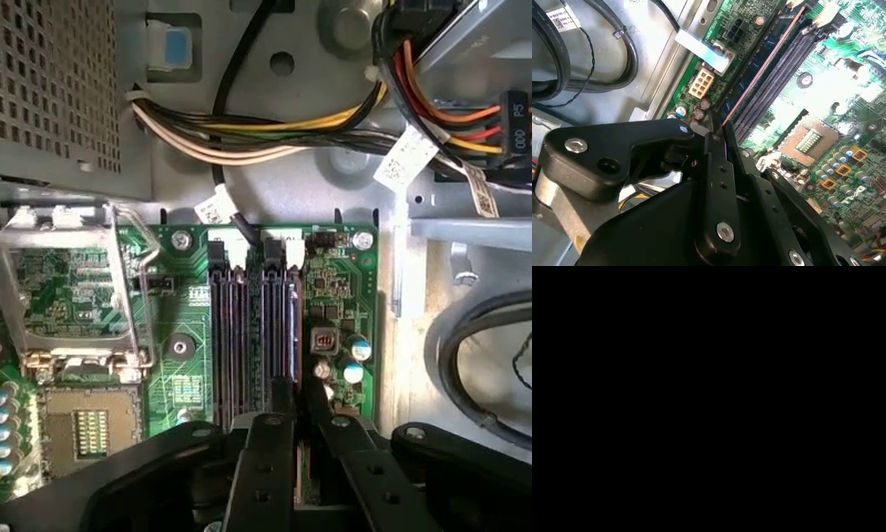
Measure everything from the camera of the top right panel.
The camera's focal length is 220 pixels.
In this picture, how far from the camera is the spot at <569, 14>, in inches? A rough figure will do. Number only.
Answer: 6
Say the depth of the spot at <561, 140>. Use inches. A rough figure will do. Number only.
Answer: 3
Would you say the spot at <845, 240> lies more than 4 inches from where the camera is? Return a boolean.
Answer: true
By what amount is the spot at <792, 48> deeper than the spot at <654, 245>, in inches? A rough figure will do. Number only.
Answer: 4
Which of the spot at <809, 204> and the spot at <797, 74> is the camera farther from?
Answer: spot at <797, 74>
